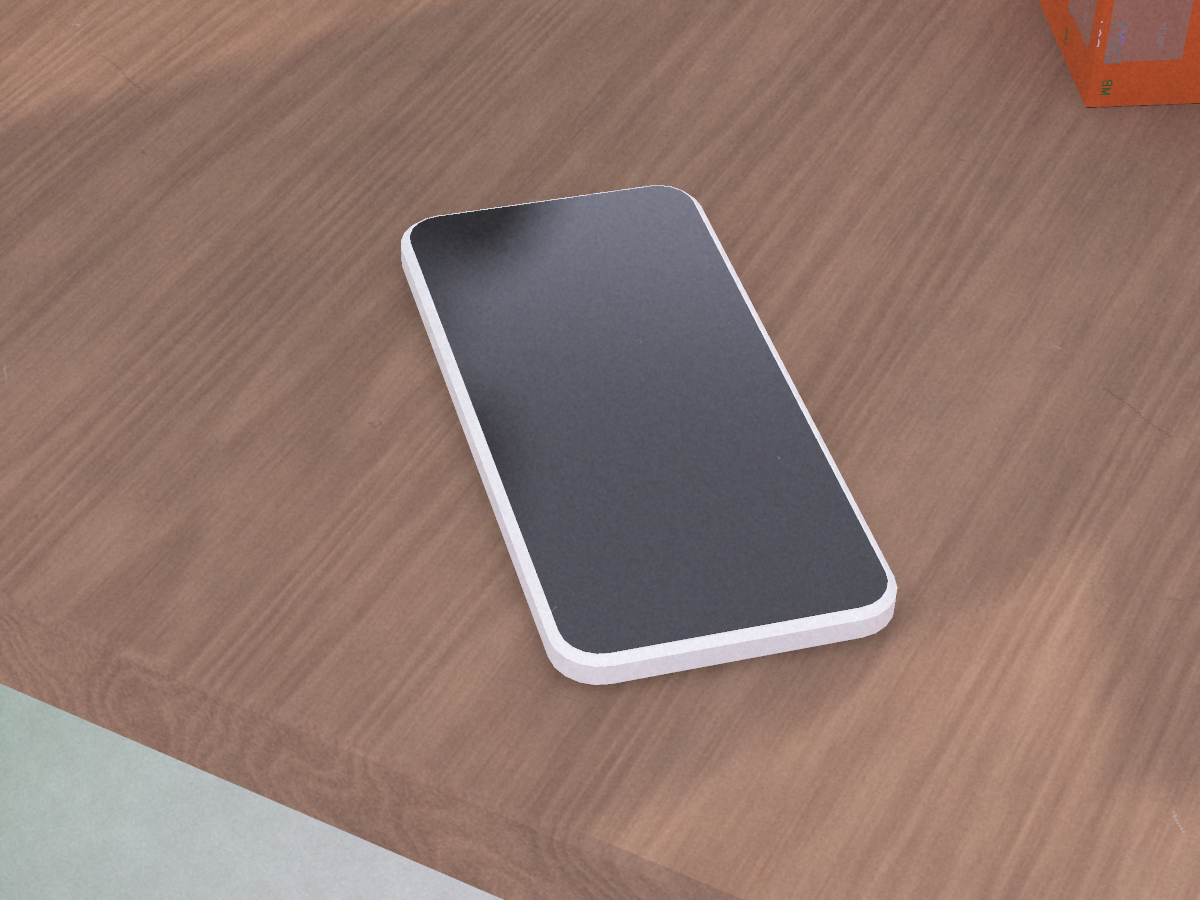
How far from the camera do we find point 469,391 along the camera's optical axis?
57.1cm

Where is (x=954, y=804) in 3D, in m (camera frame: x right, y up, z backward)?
(0.066, -0.066, -0.499)

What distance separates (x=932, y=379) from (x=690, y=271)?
6.0 cm

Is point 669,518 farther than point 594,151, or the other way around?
point 594,151

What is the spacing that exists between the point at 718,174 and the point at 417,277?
8.8cm

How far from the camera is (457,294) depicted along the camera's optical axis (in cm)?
59.5

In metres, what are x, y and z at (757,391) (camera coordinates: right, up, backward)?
(0.034, 0.012, -0.574)

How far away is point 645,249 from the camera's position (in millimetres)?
610

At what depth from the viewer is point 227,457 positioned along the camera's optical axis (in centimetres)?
56.5

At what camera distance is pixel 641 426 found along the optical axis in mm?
564

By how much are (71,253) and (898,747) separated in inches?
9.06

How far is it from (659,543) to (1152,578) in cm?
10.1

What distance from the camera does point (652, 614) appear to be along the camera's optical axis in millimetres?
522

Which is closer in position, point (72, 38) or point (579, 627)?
point (579, 627)

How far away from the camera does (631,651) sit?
0.515 m

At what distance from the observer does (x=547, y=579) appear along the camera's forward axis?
0.529 metres

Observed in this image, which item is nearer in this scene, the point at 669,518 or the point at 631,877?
the point at 631,877
